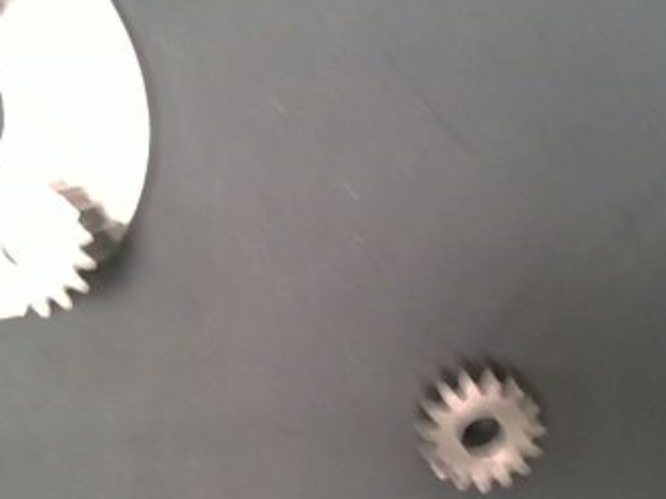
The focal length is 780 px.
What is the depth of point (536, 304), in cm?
27.0
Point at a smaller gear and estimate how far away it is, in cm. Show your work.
Position in the image: (479, 427)
Endpoints: (421, 444), (540, 415)
Size in the image = √((540 - 421)² + (444 - 415)²) = 122 px
Actual size ≈ 4.1 cm
Distance = focal length × actual size / size in the image = 780 × 4.1 / 122 = 26.2 cm
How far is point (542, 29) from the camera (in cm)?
24.6
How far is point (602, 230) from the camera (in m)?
0.262
